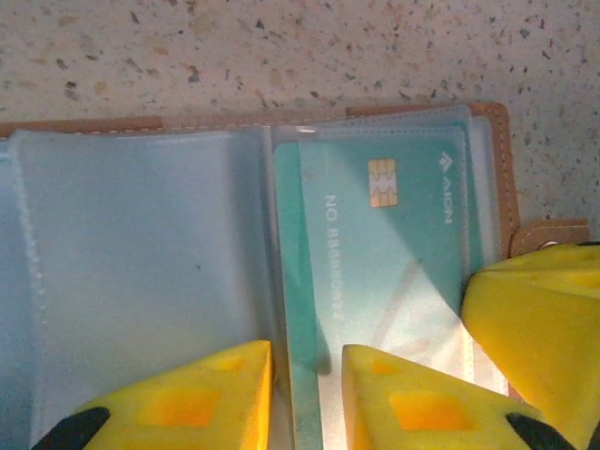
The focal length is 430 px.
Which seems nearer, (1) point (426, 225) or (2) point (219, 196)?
(2) point (219, 196)

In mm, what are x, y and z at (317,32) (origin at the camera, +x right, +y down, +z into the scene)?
(4, -47, 105)

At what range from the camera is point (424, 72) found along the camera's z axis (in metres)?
0.120

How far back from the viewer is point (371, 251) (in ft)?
0.324

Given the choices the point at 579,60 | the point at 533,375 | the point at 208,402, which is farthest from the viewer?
the point at 579,60

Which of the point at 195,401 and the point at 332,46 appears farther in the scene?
the point at 332,46

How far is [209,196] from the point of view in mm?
86

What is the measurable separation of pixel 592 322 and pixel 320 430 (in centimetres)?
6.1

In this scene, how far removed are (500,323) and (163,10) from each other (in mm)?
105

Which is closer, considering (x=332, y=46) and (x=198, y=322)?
(x=198, y=322)

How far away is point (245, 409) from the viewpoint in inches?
2.58

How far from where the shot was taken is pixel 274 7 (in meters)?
0.100

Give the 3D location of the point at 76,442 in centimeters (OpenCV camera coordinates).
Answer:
(-2.9, 2.8, 5.7)

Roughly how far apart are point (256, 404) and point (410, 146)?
67mm

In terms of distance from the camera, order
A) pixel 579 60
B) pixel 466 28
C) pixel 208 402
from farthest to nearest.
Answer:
pixel 579 60
pixel 466 28
pixel 208 402

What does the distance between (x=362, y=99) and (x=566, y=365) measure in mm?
77

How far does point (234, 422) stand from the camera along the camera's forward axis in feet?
0.203

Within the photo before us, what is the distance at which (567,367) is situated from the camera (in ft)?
0.301

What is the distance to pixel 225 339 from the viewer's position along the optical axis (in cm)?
8.9

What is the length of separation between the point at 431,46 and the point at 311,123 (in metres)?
0.046

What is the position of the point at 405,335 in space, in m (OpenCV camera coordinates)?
(0.026, 0.027, 0.106)

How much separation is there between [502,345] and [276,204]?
0.065 m

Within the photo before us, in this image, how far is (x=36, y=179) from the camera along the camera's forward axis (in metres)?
0.074
